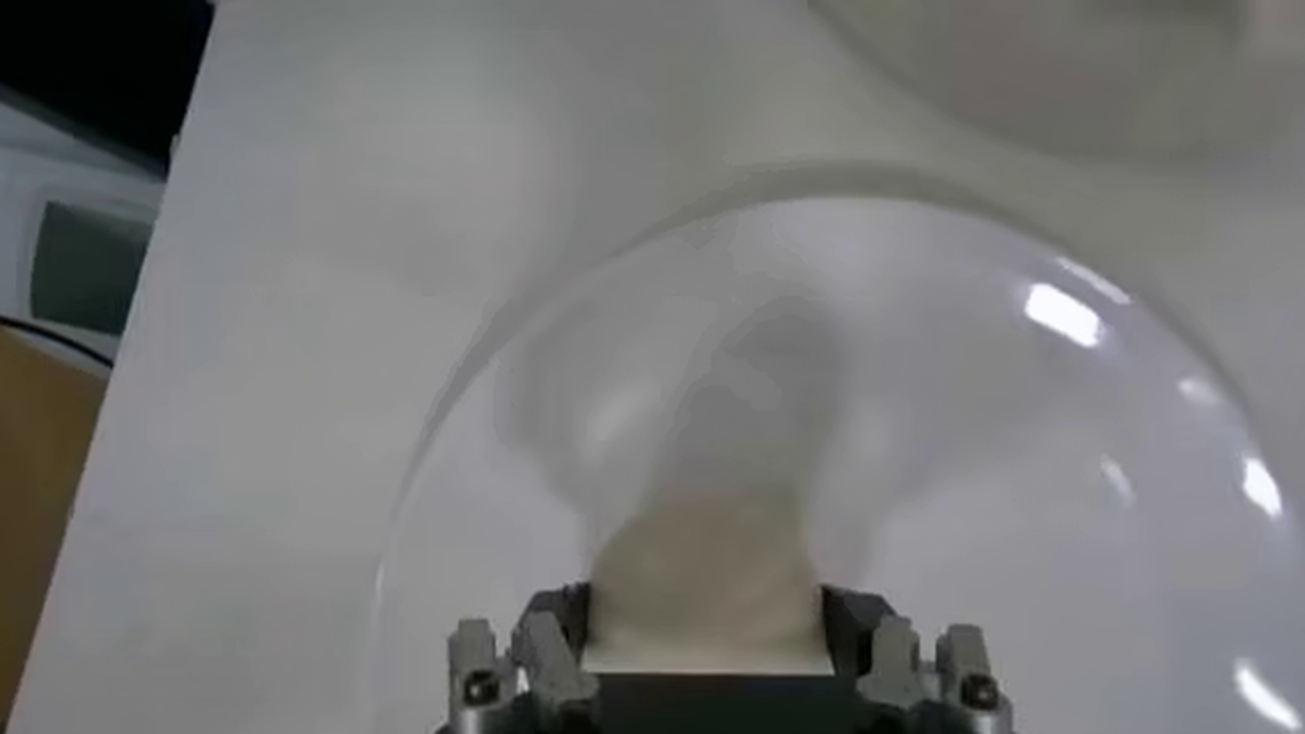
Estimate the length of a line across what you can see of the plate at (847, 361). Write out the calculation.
Actual size ≈ 30.8 cm
Edges: (398, 517), (1297, 520)
Size in the image = √((1297 − 398)² + (520 − 517)²) = 899 px
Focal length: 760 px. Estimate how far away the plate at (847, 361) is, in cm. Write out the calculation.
Depth = focal length × actual size ÷ size in the image = 760 × 30.8 ÷ 899 = 26.0 cm
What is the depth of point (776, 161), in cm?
28.0
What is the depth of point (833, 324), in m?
0.265
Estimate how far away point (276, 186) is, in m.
0.273
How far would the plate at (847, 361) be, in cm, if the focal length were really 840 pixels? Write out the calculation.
Depth = focal length × actual size ÷ size in the image = 840 × 30.8 ÷ 899 = 28.8 cm
